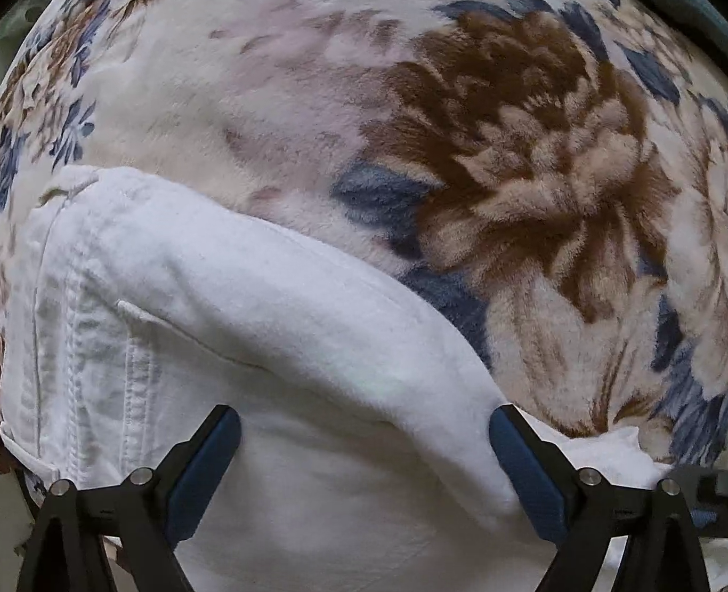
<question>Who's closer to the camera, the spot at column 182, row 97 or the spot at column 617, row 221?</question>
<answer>In this photo, of the spot at column 182, row 97 and the spot at column 617, row 221, the one closer to the camera is the spot at column 617, row 221.</answer>
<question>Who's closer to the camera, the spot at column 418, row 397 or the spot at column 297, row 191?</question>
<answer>In this photo, of the spot at column 418, row 397 and the spot at column 297, row 191, the one closer to the camera is the spot at column 418, row 397.</answer>
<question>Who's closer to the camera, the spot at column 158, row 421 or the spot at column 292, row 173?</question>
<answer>In this photo, of the spot at column 158, row 421 and the spot at column 292, row 173, the one closer to the camera is the spot at column 158, row 421.</answer>
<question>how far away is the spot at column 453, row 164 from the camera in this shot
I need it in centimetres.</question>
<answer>The camera is separated from the spot at column 453, row 164 by 13.7 centimeters.</answer>
